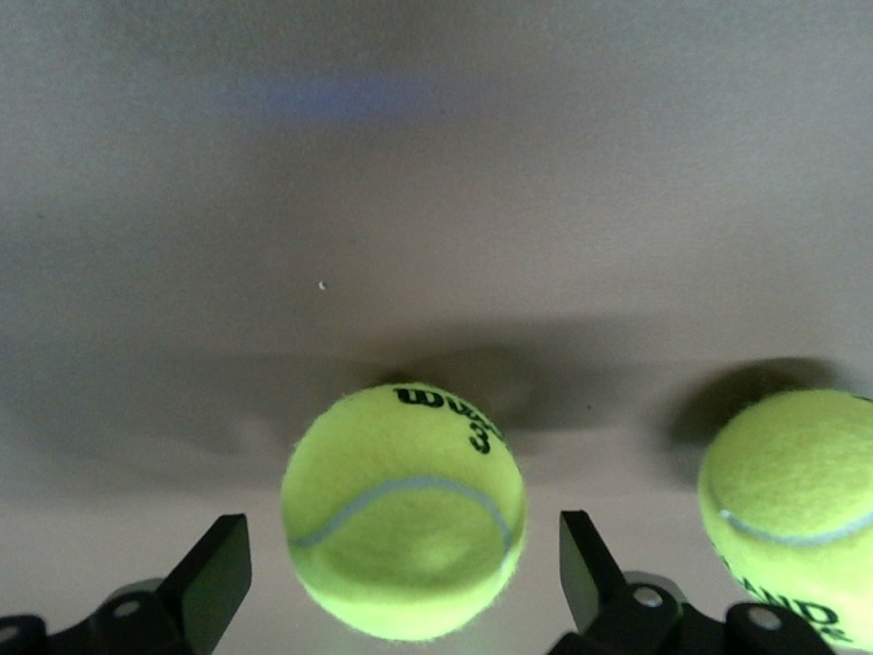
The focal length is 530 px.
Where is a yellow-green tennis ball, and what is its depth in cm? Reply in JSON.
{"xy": [404, 513], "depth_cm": 11.9}
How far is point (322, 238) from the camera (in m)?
0.13
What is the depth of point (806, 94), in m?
0.11
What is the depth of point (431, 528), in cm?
11.9
